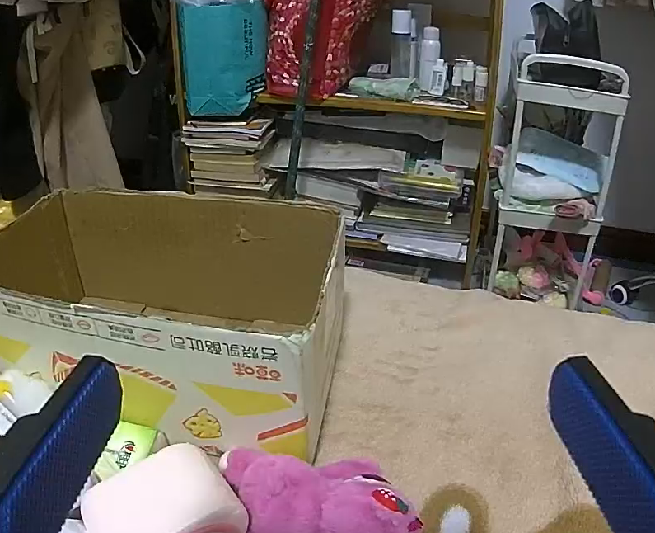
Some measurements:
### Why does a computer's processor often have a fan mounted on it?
The fan moves heat away from the processor so that it doesn't overheat.

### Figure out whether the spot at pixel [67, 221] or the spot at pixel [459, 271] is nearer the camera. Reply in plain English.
Pretty sure it's the spot at pixel [67, 221].

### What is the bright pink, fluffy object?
A plush toy

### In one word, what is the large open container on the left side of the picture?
Box

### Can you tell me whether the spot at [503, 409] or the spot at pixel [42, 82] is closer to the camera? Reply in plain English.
The spot at [503, 409] is closest.

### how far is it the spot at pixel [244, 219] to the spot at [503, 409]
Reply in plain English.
It comes to 237 mm.

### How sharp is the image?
The image is a little soft and grainy, but the main objects are still easy to make out.

